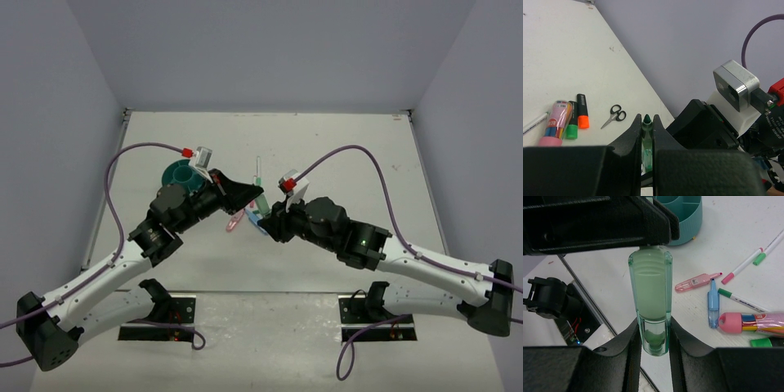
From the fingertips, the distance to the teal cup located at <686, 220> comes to 29.1 centimeters.
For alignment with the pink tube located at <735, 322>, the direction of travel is right.
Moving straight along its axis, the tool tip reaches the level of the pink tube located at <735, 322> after 7.7 centimeters.
